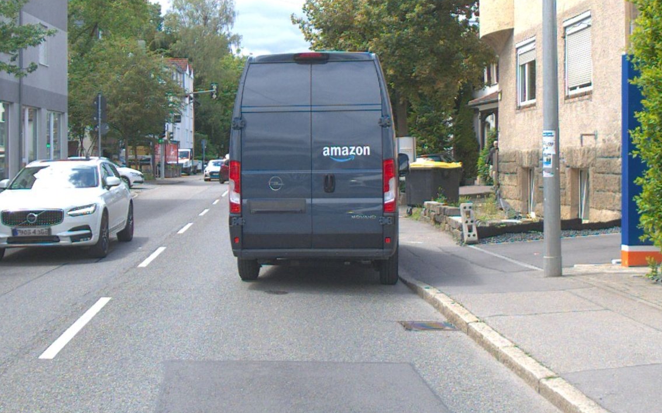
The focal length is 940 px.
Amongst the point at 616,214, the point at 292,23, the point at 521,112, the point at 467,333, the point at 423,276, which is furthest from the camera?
the point at 292,23

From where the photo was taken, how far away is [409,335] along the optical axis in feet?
27.8

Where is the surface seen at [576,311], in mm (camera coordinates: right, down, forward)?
(2241, 917, 8844)

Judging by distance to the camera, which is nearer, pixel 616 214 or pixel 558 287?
pixel 558 287

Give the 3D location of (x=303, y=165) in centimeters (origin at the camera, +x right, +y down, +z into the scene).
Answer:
(-32, -45, 1092)

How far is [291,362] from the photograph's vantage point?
7.37m

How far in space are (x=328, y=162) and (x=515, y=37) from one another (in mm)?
14208

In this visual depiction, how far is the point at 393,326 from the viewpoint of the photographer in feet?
29.5

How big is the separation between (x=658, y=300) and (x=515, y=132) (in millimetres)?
15377

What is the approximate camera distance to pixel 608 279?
10.6 meters

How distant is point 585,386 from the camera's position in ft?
20.1

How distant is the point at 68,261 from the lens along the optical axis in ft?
47.7

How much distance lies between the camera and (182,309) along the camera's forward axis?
9.65 meters

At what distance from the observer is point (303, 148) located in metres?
10.9

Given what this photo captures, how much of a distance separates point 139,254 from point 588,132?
934 cm

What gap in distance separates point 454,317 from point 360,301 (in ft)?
4.92

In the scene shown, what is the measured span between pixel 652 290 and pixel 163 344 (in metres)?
4.93

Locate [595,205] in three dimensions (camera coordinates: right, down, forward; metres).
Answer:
(5.16, -0.02, 18.77)

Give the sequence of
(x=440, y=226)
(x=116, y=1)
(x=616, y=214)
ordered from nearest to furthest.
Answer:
(x=616, y=214) < (x=440, y=226) < (x=116, y=1)

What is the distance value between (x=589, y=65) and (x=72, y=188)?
408 inches

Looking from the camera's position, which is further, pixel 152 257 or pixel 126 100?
pixel 126 100

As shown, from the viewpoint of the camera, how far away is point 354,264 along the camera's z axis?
11849mm

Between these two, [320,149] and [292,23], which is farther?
[292,23]
